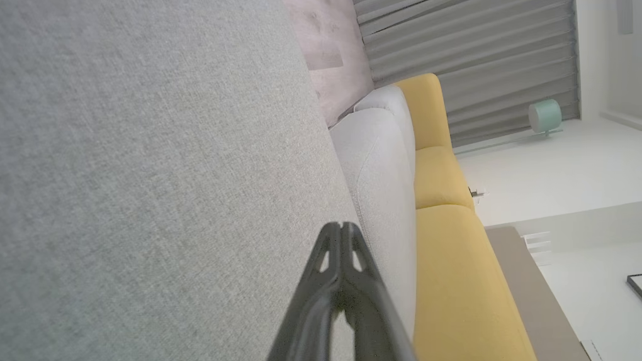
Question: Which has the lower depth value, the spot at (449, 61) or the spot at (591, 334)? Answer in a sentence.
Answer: That would be the spot at (591, 334).

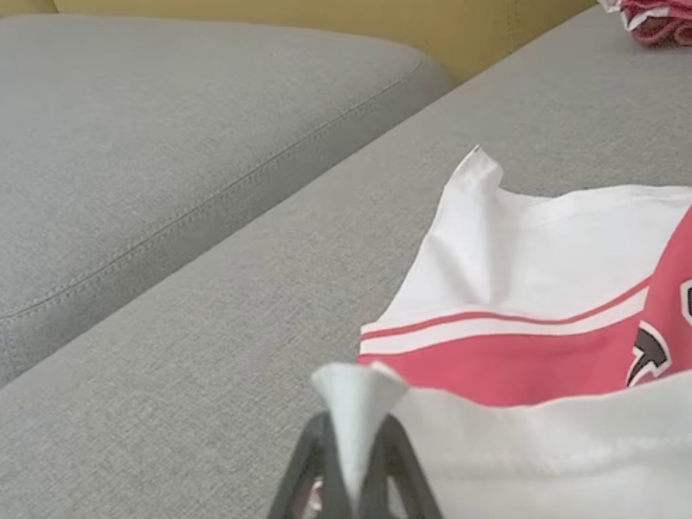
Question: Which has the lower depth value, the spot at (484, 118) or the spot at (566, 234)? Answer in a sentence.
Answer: That would be the spot at (566, 234).

